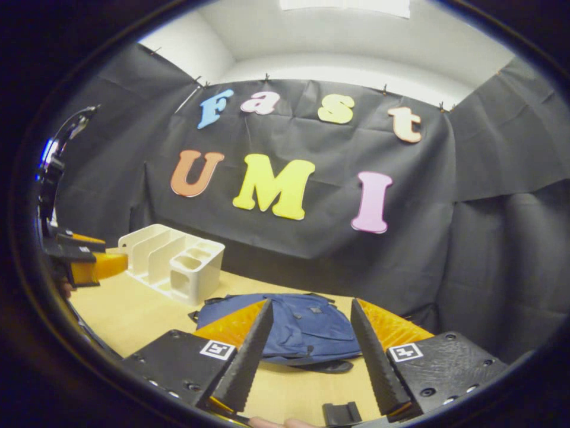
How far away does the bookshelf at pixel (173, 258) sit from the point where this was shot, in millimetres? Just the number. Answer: 510
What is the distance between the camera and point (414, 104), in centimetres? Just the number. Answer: 77.3
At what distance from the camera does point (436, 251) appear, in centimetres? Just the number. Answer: 63.4
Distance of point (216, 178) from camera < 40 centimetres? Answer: No.
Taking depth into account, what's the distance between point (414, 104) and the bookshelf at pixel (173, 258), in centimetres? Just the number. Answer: 139.9
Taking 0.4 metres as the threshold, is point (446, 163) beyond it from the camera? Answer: Yes.
